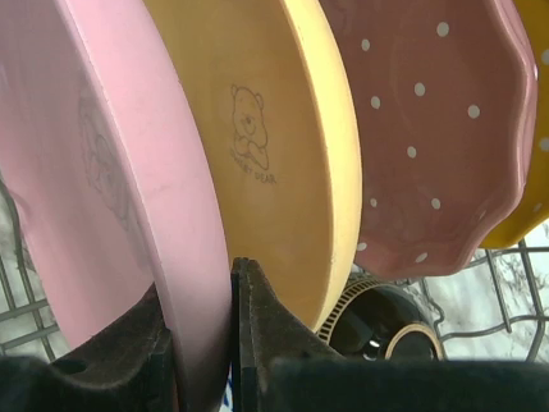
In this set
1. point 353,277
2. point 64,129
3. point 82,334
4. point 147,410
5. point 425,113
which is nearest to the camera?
point 147,410

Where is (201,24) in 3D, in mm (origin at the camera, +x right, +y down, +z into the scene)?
(-32, -78, 214)

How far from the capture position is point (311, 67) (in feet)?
0.468

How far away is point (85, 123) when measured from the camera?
187 mm

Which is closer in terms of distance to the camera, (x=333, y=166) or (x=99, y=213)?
(x=333, y=166)

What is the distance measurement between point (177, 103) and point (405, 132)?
19.0 cm

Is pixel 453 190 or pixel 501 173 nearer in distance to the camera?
pixel 501 173

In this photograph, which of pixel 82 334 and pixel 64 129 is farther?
pixel 82 334

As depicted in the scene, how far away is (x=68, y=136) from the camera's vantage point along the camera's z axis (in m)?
0.202

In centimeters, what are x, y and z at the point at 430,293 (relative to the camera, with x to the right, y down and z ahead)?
(13.3, 7.5, 43.7)

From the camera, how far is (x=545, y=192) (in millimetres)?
270

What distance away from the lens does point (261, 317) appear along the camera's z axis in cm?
9.7

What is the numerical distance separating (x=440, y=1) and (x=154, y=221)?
0.617 feet

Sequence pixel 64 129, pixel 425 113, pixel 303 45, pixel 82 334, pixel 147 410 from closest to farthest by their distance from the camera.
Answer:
1. pixel 147 410
2. pixel 303 45
3. pixel 64 129
4. pixel 82 334
5. pixel 425 113

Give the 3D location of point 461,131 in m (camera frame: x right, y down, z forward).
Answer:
(0.083, -0.034, 0.231)

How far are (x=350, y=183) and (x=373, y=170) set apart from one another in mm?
144

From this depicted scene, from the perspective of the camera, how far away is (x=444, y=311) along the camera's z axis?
0.444 m

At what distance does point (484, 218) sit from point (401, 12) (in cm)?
10.5

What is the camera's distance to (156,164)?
0.286 ft

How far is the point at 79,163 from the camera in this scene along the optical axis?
0.204 m

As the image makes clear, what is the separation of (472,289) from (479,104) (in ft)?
0.958

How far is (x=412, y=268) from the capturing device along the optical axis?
10.77 inches
